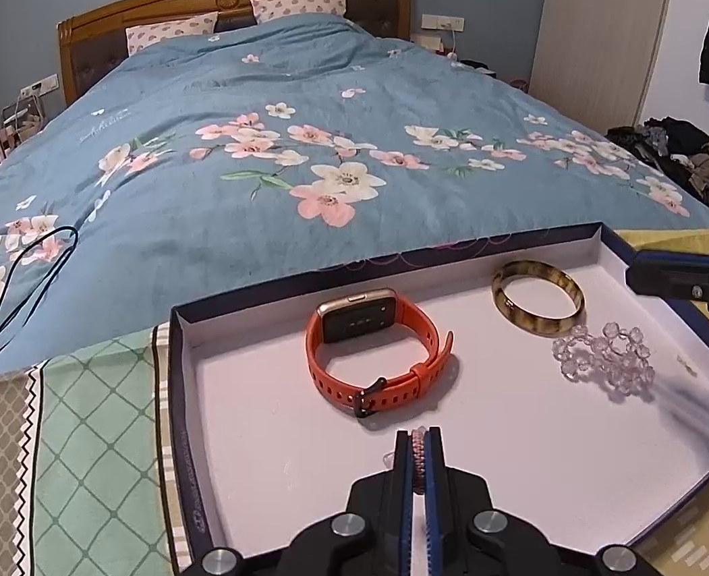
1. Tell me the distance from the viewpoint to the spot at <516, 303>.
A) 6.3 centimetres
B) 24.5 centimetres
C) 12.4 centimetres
B
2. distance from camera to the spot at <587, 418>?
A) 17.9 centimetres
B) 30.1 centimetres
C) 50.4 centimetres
A
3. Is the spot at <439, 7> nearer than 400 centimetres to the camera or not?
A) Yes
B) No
A
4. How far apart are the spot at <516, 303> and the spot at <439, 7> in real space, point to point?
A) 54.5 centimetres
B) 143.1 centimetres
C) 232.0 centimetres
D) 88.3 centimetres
C
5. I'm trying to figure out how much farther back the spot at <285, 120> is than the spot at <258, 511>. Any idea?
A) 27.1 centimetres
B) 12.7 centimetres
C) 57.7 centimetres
C
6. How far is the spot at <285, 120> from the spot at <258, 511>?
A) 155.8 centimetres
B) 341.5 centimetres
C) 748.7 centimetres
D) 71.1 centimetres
D
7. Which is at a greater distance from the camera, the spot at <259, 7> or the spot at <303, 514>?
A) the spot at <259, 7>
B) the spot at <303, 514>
A
